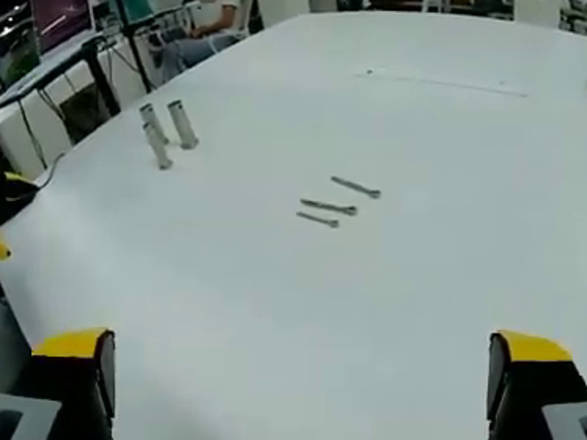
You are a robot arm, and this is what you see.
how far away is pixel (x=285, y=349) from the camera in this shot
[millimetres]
Looks like 202 mm.
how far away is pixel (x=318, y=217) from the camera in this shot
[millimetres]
Looks like 282 mm.
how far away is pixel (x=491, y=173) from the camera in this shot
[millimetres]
Looks like 278 mm.
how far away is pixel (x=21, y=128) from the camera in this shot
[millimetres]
Looks like 1385 mm.
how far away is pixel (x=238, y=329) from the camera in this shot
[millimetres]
Looks like 218 mm.
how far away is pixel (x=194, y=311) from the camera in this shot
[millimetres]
Looks like 235 mm.
